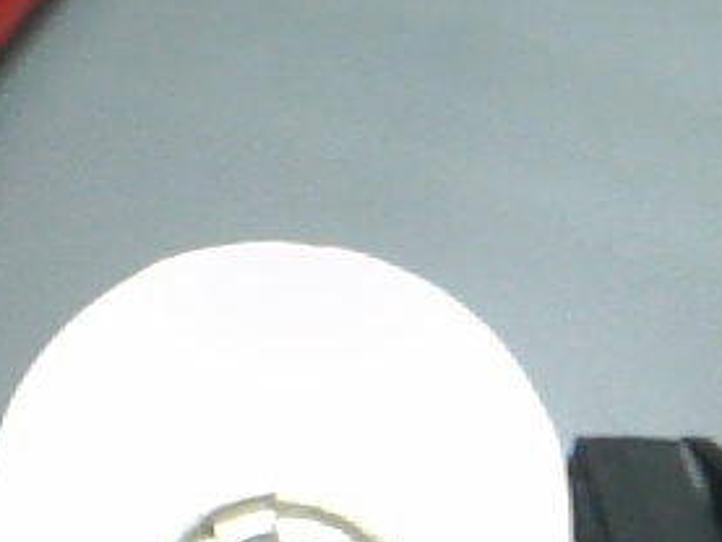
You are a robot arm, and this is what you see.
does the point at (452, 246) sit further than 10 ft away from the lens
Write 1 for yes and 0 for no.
0
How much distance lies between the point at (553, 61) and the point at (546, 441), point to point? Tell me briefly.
It comes to 5.8 ft.
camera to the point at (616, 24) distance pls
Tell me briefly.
I'd say 6.2 ft.
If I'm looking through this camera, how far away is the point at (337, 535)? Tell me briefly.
Maybe 0.5 ft.
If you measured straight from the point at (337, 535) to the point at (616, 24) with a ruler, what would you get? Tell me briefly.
It comes to 6.0 ft.
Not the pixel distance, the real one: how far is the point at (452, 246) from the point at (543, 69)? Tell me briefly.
Estimated: 1.2 ft.
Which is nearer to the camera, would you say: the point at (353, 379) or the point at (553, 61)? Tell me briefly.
The point at (353, 379) is closer.
